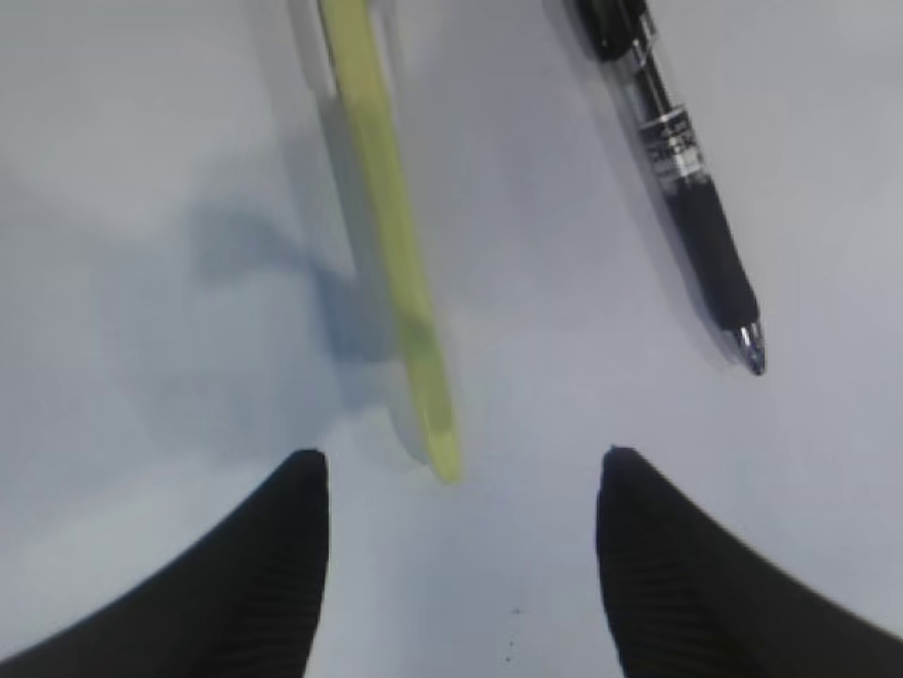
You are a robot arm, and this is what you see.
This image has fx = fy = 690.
hmm, the yellow-green pen... left of my hand or right?
[A] right
[B] left
Answer:
[B]
Along the approach axis only, how far from the fingertips to the yellow-green pen?
[A] 46 millimeters
[B] 324 millimeters
[C] 169 millimeters
[D] 88 millimeters
Answer:
[A]
Relative to the claw's center line in the wrist camera, how far up or down is the yellow-green pen?
Answer:
Up 7 millimeters.
